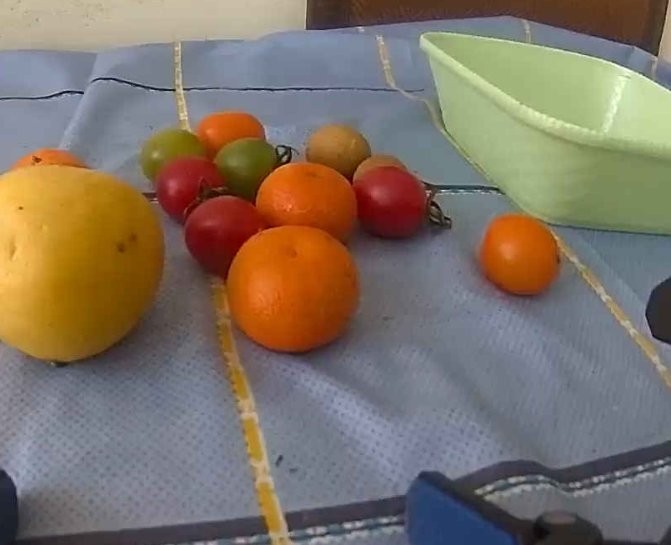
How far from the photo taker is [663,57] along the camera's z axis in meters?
0.592

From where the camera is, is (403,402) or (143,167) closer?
(403,402)

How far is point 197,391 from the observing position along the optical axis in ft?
0.560

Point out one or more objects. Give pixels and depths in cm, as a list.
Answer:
- big yellow fruit (58, 264): 14.3 cm
- green basket (588, 146): 24.3 cm
- pale blue cloth (455, 394): 18.0 cm

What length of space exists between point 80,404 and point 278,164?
13.4 cm

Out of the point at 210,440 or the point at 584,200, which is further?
the point at 584,200

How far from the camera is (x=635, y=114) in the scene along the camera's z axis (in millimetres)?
383

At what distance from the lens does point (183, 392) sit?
16.9 centimetres

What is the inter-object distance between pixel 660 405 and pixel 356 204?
0.445ft

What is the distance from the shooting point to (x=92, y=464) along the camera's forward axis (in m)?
0.145

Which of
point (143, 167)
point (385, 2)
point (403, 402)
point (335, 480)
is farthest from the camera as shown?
point (385, 2)

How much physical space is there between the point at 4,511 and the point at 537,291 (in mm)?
191

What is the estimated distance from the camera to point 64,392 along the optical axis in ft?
0.535

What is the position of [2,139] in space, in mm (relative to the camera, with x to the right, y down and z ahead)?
(-181, -78, 304)

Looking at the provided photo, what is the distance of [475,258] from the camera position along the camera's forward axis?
0.801 feet

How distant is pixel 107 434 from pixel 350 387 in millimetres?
71

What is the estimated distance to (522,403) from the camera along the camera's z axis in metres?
0.185

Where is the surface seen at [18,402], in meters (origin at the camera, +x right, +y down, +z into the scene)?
(-0.089, 0.036, 0.157)
